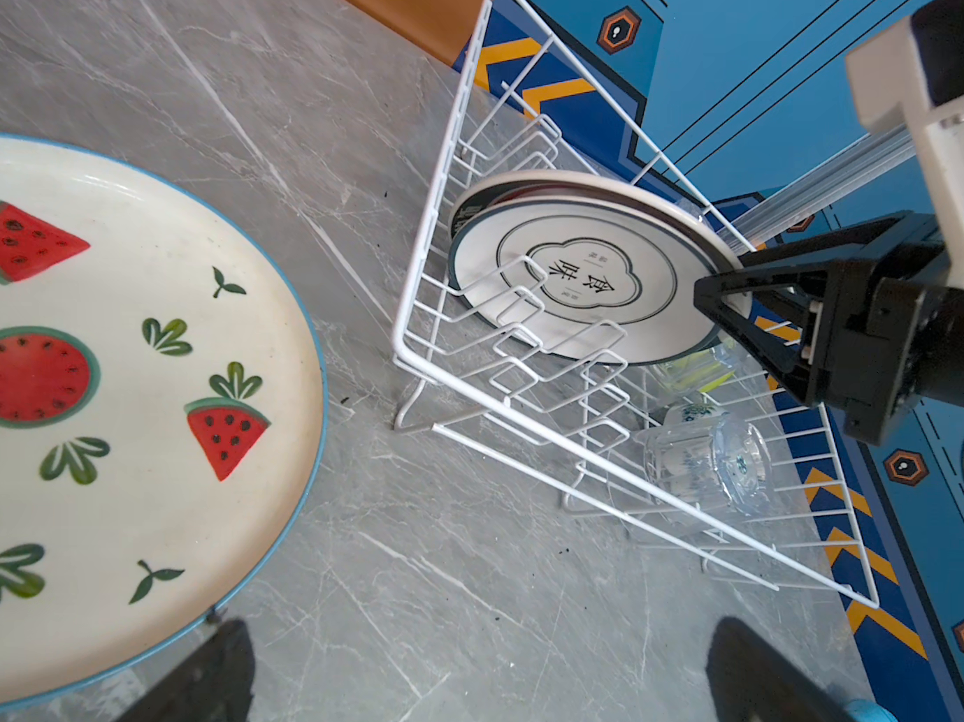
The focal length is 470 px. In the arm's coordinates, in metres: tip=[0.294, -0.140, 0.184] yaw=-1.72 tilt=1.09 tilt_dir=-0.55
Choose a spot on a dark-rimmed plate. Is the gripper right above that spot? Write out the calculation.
Dark-rimmed plate: pixel (556, 287)
Where the gripper would land: (251, 650)
Offset right in the image ≈ 0.131 m
Offset up in the image ≈ 0.204 m
Image right, in the arm's axes = (cos(yaw), sin(yaw)) = (cos(-1.72), sin(-1.72)) = (-0.149, -0.989)
Image up, in the arm's axes = (-sin(yaw), cos(yaw)) = (0.989, -0.149)
Move = offset right · image right + offset up · image up = 0.131 · (-0.149, -0.989) + 0.204 · (0.989, -0.149) = (0.182, -0.160) m
Target = tip + move = (0.294, -0.140) + (0.182, -0.160) = (0.476, -0.300) m
Length of the move = √(0.182² + (-0.160)²) = 0.242 m
Lined up (within 0.02 m)? 0.242 ≥ 0.02, so no
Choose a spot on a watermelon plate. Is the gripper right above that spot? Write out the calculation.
Watermelon plate: pixel (27, 402)
Where the gripper would land: (251, 650)
Offset right in the image ≈ -0.104 m
Offset up in the image ≈ 0.079 m
Image right, in the arm's axes = (cos(yaw), sin(yaw)) = (cos(-1.72), sin(-1.72)) = (-0.149, -0.989)
Image up, in the arm's axes = (-sin(yaw), cos(yaw)) = (0.989, -0.149)
Move = offset right · image right + offset up · image up = -0.104 · (-0.149, -0.989) + 0.079 · (0.989, -0.149) = (0.094, 0.091) m
Target = tip + move = (0.294, -0.140) + (0.094, 0.091) = (0.388, -0.049) m
Length of the move = √(0.094² + 0.091²) = 0.131 m
Lined up (within 0.02 m)? 0.131 ≥ 0.02, so no
